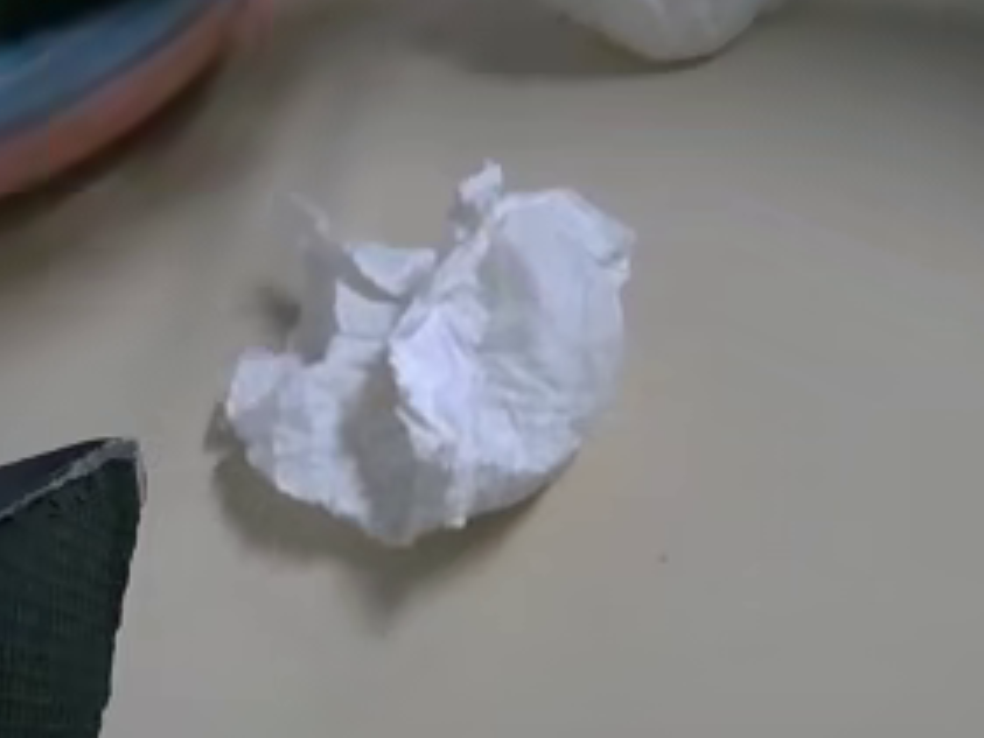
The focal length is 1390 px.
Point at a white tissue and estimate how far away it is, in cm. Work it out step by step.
Position in the image: (439, 379)
Opposite edges: (358, 522), (514, 193)
Size in pixels = sqrt((514 - 358)**2 + (522 - 193)**2) = 364 px
True size ~ 5.9 cm
Distance from the camera = focal length * true size / size in pixels = 1390 * 5.9 / 364 = 22.5 cm
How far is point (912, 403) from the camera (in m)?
0.224
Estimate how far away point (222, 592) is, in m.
0.218
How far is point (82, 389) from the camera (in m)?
0.255
